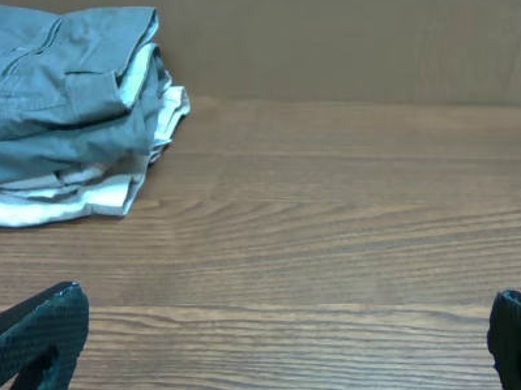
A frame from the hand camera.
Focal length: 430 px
Operator: What about the grey garment near (0, 110), within 16 centimeters of the jaw tips? Reply YES or NO.
Robot: NO
